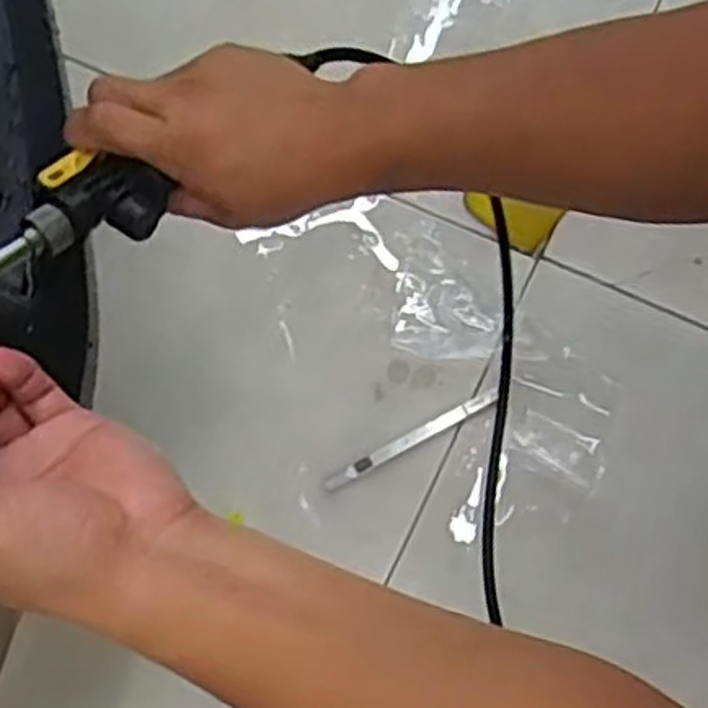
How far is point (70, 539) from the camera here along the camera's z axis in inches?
13.60

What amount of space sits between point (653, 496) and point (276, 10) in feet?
1.688

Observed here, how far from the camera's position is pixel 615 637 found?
0.661 meters

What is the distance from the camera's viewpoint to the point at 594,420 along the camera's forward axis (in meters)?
0.703

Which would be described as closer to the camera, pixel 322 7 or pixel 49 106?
pixel 49 106

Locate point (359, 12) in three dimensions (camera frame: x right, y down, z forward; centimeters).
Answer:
(0.7, -28.6, 82.7)

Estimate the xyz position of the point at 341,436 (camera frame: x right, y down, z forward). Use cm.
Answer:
(-0.8, 6.4, 71.9)

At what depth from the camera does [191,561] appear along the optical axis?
14.04 inches

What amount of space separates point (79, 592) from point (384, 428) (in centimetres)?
39.3

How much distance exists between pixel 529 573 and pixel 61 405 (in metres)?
0.397

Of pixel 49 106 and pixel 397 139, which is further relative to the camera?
pixel 49 106

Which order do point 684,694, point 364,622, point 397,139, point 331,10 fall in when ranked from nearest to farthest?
1. point 364,622
2. point 397,139
3. point 684,694
4. point 331,10

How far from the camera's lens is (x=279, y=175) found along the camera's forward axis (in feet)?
1.487

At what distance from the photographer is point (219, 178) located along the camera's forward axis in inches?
17.88

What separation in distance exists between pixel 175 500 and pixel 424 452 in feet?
1.190

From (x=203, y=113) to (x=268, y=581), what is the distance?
213 millimetres

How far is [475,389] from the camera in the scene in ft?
2.347

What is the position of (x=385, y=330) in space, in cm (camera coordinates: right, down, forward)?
(2.6, -1.7, 73.3)

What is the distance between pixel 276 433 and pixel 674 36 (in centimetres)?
42.2

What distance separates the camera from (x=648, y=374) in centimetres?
71.4

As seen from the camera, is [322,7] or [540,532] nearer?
[540,532]

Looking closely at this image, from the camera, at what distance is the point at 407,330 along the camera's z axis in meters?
0.733

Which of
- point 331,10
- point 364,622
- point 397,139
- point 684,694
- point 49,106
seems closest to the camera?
point 364,622
